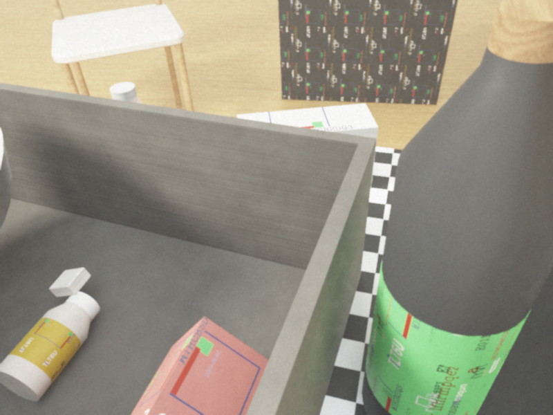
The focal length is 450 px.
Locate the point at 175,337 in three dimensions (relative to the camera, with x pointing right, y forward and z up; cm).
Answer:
(-9.6, 43.0, -12.3)

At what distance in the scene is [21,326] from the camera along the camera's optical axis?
44.7cm

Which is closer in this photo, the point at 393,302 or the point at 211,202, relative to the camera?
the point at 393,302

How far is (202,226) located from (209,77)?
6.611 ft

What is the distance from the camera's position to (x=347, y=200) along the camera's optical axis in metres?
0.31

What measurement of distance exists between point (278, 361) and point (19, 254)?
42.6 cm

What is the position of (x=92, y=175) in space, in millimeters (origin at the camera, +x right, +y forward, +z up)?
(-208, 513, 36)

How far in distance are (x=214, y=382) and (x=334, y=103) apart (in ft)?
6.29

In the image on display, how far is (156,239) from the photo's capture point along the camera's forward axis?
1.750 feet

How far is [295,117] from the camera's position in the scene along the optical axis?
1.830ft

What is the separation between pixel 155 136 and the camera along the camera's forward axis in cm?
44.1

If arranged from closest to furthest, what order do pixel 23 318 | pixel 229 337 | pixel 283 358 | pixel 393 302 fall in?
1. pixel 283 358
2. pixel 393 302
3. pixel 229 337
4. pixel 23 318

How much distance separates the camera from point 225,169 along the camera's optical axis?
17.16 inches

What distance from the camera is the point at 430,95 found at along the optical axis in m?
2.02

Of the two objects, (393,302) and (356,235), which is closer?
(393,302)

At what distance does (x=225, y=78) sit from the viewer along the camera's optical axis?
2358 mm

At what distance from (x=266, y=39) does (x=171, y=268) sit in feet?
8.21
